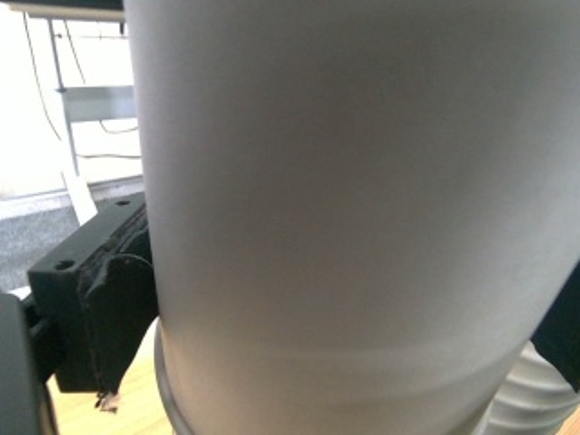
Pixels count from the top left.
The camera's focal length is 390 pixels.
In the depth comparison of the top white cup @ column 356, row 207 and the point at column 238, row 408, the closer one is the top white cup @ column 356, row 207.
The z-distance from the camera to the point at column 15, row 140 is 182 centimeters.
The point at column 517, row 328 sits 6 centimeters from the camera.
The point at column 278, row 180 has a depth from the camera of 4 centimeters.
